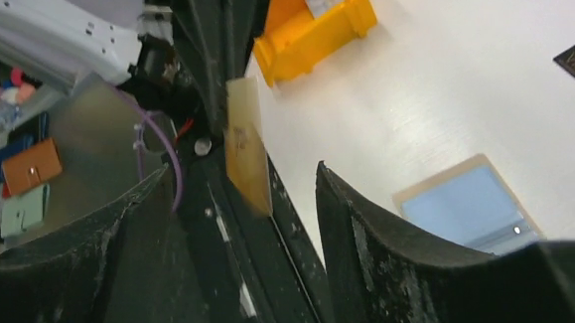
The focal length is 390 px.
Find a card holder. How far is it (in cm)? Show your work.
Pixel: (35, 166)
Edges: (5, 181), (57, 154)
Apparent size = √((57 - 5)² + (181 - 154)²) = 59 px
Actual size ≈ 10.9 cm
Distance from the camera = focal length · actual size / apparent size = 390 · 10.9 / 59 = 72.1 cm
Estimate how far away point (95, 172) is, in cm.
68.9
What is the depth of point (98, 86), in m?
0.787
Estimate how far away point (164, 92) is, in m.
0.550
